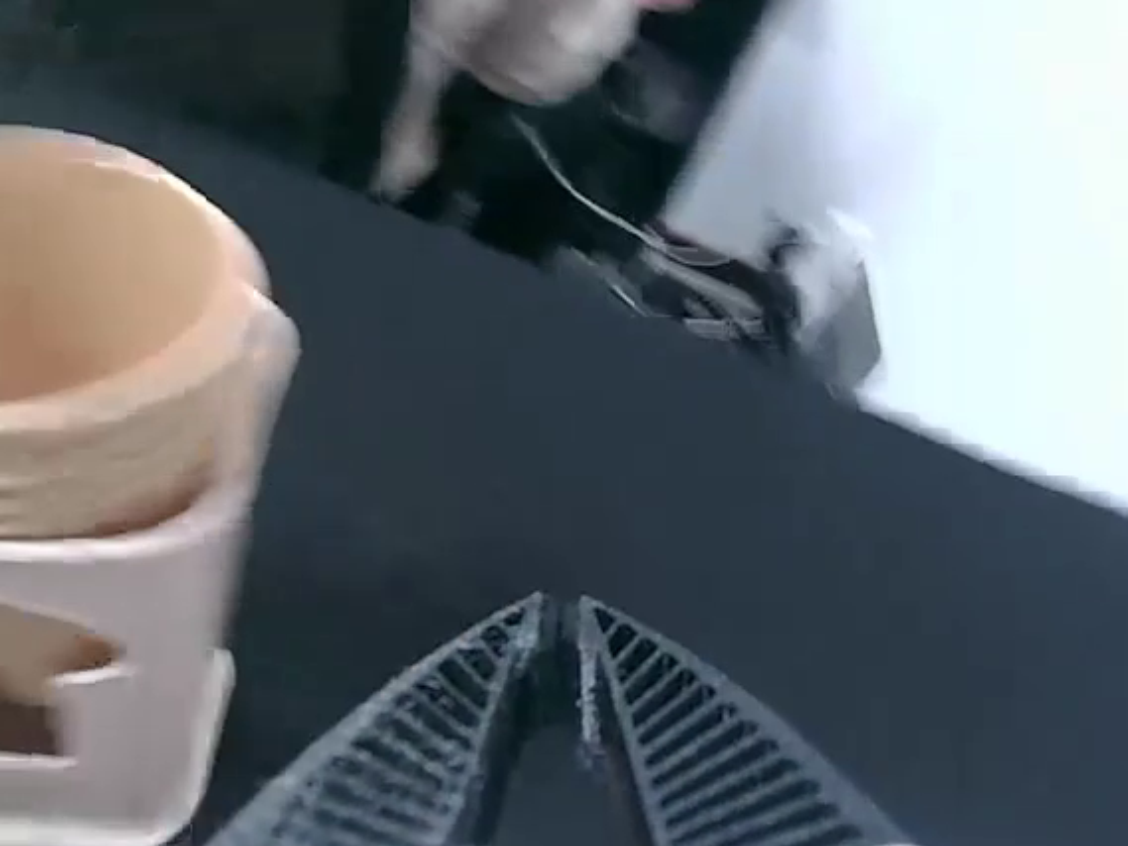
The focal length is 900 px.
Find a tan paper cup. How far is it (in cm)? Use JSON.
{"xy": [86, 424], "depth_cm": 14.7}
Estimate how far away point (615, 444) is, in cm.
41.3
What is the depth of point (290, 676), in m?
0.29
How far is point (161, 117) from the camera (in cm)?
43.9
